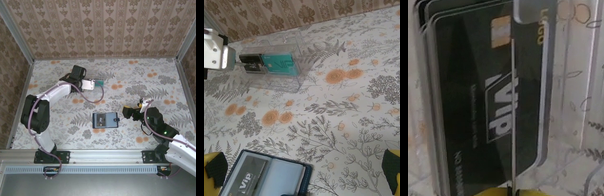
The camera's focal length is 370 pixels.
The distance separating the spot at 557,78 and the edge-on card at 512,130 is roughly 45 millimetres.
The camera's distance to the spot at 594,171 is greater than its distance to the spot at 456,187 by 47 millimetres.
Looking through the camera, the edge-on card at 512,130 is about 161 millimetres away.
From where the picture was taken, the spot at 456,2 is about 119 millimetres away.
